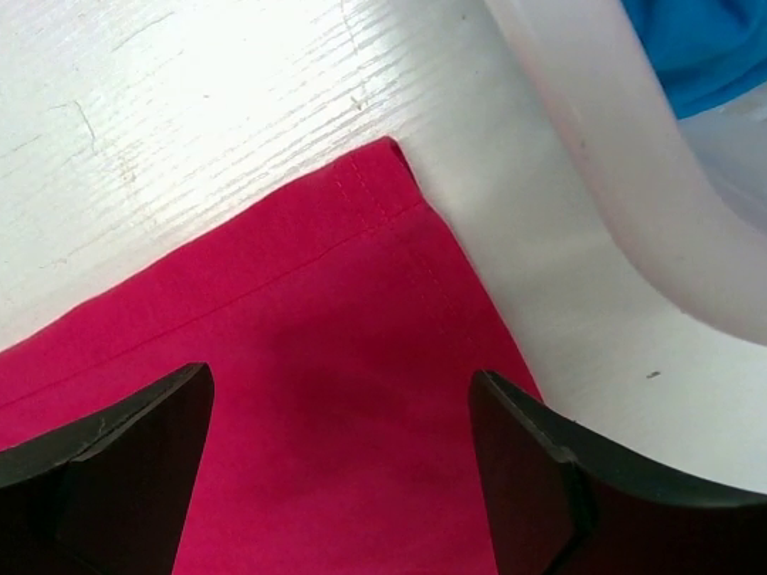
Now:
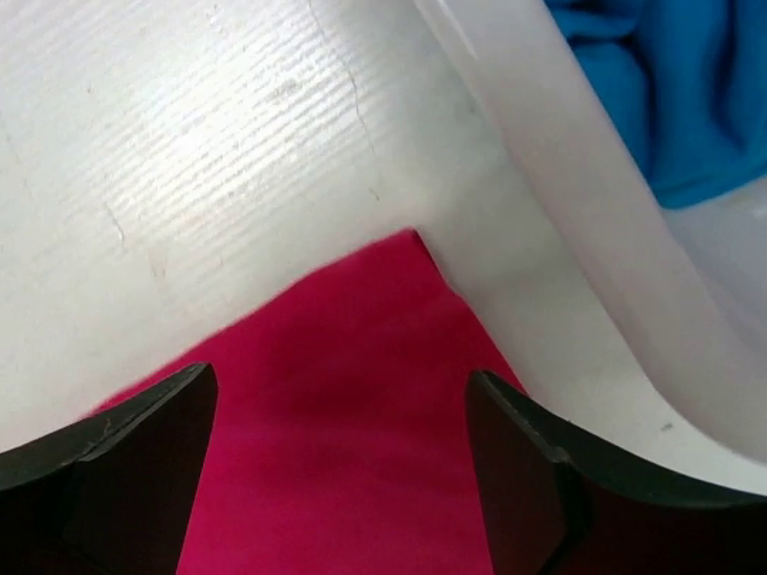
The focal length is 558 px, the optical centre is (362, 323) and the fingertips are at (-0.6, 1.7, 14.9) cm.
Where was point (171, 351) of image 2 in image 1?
[139, 263]
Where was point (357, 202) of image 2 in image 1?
[337, 109]
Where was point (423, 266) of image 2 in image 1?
[402, 178]
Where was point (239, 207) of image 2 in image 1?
[214, 111]
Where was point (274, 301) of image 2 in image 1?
[246, 214]
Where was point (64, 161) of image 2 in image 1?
[34, 50]
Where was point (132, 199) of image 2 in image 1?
[104, 96]
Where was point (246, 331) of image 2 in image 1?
[216, 245]
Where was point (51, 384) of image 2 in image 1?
[16, 291]
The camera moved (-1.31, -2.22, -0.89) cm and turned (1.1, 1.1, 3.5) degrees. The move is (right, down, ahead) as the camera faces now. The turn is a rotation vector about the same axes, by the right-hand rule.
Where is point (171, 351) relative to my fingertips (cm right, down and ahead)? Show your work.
In image 1: (139, 263)
Lens distortion: small
Without the rotation = (139, 263) rotated by (-1.1, -1.1, -3.5) degrees = (124, 288)
Parallax in y = 288 - 351 = -63 px
Pixels from centre = 288 - 323 = -35 px
Depth = (focal length * move down - pixels from centre * move ahead) / parallax = (558 * (-2.22) - (-35) * (-0.89)) / (-63) = (-1238.76 - 31.15) / (-63) = -1269.91 / (-63) = 20.2 cm
Right of the camera = (x - centre x) * depth / focal length = (171 - 362) * 20.2 / 558 = -6.9 cm
Down from the camera = (y - centre y) * depth / focal length = (351 - 323) * 20.2 / 558 = 1.0 cm
Offset = (right, down, depth) - fingertips = (-6.9, 1.0, 20.2) - (-0.6, 1.7, 14.9) = (-6.3, -0.7, 5.3) cm
Between the fingers? no
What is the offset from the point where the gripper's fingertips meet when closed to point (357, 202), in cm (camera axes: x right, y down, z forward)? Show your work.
In image 1: (337, 109)
Lens distortion: small
Without the rotation = (337, 109) rotated by (-1.1, -1.1, -3.5) degrees = (314, 123)
Parallax in y = 123 - 202 = -79 px
Pixels from centre = 123 - 323 = -200 px
Depth = (focal length * move down - pixels from centre * move ahead) / parallax = (558 * (-2.22) - (-200) * (-0.89)) / (-79) = (-1238.76 - 178) / (-79) = -1416.76 / (-79) = 17.9 cm
Right of the camera = (x - centre x) * depth / focal length = (357 - 362) * 17.9 / 558 = -0.2 cm
Down from the camera = (y - centre y) * depth / focal length = (202 - 323) * 17.9 / 558 = -3.9 cm
Offset = (right, down, depth) - fingertips = (-0.2, -3.9, 17.9) - (-0.6, 1.7, 14.9) = (0.4, -5.6, 3.0) cm
Between the fingers? no
